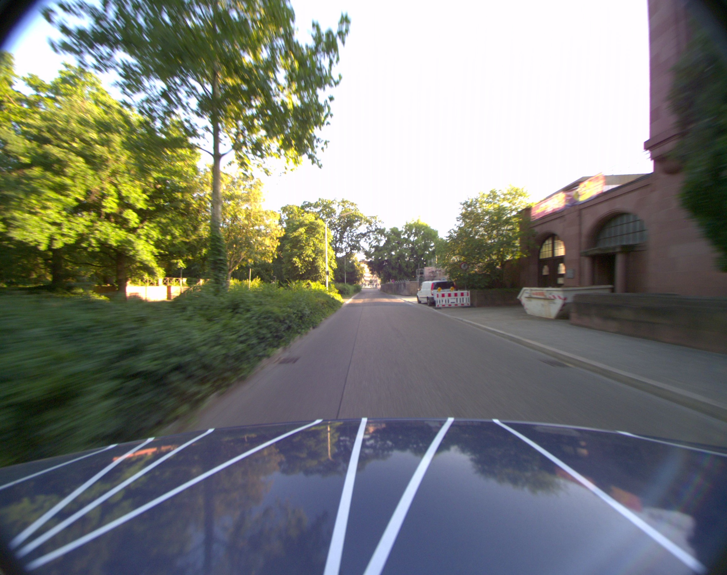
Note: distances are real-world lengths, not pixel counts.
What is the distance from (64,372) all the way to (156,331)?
193 centimetres

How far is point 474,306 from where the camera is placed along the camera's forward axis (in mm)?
16561

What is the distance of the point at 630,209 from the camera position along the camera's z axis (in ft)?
32.1

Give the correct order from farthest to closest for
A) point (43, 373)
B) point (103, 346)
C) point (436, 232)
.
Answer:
point (436, 232)
point (103, 346)
point (43, 373)

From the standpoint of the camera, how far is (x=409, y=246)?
61.2m

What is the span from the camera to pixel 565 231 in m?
13.1

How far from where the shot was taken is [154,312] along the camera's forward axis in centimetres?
558

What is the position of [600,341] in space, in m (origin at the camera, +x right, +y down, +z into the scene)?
(6.49, 1.40, 7.02)

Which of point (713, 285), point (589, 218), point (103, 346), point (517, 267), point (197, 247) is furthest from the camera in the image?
point (197, 247)

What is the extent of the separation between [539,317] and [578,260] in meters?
3.83

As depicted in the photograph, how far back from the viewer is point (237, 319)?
6320mm

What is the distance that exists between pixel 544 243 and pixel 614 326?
31.5ft

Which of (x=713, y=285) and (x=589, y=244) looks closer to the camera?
(x=713, y=285)

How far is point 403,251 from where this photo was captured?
186ft

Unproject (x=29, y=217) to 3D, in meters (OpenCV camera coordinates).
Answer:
(-15.67, -3.41, 11.91)

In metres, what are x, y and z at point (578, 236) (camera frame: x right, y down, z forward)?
(10.14, -2.54, 12.11)

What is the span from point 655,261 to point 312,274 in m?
31.4

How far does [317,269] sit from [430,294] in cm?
2032

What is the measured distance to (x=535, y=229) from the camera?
15353 mm

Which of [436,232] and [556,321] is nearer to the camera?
[556,321]

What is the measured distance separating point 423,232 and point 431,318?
5344 centimetres

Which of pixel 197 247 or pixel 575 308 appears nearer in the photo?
pixel 575 308

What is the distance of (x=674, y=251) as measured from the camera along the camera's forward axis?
814cm
